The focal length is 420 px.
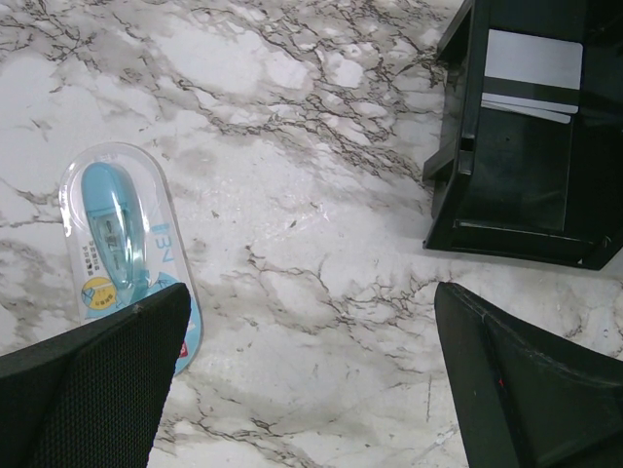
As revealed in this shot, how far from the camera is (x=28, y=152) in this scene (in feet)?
0.999

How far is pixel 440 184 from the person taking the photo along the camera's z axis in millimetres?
284

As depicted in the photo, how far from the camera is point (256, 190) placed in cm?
30.3

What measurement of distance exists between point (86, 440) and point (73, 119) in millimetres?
279

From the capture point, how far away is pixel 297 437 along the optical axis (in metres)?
0.292

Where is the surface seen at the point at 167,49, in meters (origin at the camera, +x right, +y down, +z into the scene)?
(-0.103, -0.133, 0.309)

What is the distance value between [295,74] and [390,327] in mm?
194

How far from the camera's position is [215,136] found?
0.305m

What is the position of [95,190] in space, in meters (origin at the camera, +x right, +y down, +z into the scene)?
(-0.141, -0.028, 0.284)

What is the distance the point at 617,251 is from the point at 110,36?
1.225 feet

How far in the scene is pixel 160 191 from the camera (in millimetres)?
300

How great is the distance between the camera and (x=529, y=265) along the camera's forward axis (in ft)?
0.981

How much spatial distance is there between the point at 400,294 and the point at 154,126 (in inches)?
8.35

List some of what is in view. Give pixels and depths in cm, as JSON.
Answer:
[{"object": "blister-packed blue correction tape", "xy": [123, 235], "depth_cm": 28.6}, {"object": "black tray", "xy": [539, 235], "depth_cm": 25.5}]

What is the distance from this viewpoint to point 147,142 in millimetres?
305
